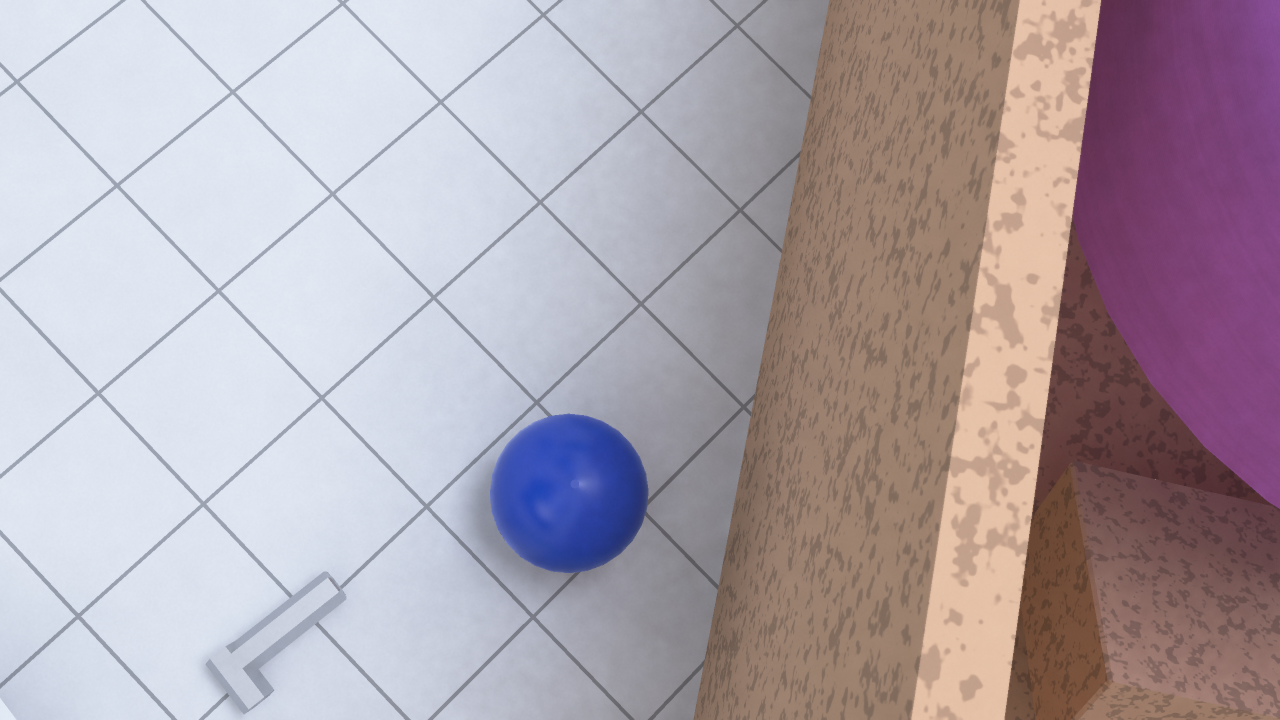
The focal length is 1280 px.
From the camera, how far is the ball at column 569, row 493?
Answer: 30.3 cm.
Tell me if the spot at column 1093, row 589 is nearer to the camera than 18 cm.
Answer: Nope.
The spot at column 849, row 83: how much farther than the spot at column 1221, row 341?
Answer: 8.1 cm.
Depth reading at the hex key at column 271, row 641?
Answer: 31.8 cm.
